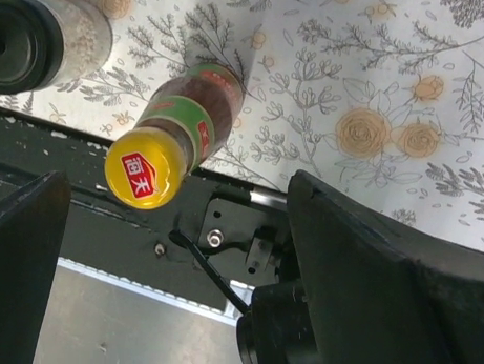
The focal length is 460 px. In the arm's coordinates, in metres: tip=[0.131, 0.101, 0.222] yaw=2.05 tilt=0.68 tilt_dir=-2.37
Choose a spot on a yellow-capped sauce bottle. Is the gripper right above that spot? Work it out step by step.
Yellow-capped sauce bottle: at (179, 134)
Spot straight below the gripper: (226, 101)
Error right in the picture ≈ -0.012 m
Error up in the picture ≈ -0.001 m
Picture right, in the arm's axes = (cos(yaw), sin(yaw)) = (cos(2.05), sin(2.05)) = (-0.461, 0.887)
Picture up, in the arm's axes = (-sin(yaw), cos(yaw)) = (-0.887, -0.461)
Move = error right · picture right + error up · picture up = -0.012 · (-0.461, 0.887) + (-0.001) · (-0.887, -0.461) = (0.006, -0.010) m
Goal = tip + move = (0.131, 0.101) + (0.006, -0.010) = (0.137, 0.091) m
Length of the move = √(0.006² + (-0.010)²) = 0.012 m
Lined up (within 0.02 m)? 0.012 < 0.02, so yes
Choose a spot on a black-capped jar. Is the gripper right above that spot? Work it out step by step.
Black-capped jar: at (34, 42)
Spot straight below the gripper: (226, 101)
Error right in the picture ≈ -0.115 m
Error up in the picture ≈ 0.035 m
Picture right, in the arm's axes = (cos(yaw), sin(yaw)) = (cos(2.05), sin(2.05)) = (-0.461, 0.887)
Picture up, in the arm's axes = (-sin(yaw), cos(yaw)) = (-0.887, -0.461)
Move = error right · picture right + error up · picture up = -0.115 · (-0.461, 0.887) + 0.035 · (-0.887, -0.461) = (0.022, -0.118) m
Goal = tip + move = (0.131, 0.101) + (0.022, -0.118) = (0.153, -0.017) m
Length of the move = √(0.022² + (-0.118)²) = 0.120 m
Lined up (within 0.02 m)? 0.120 ≥ 0.02, so no
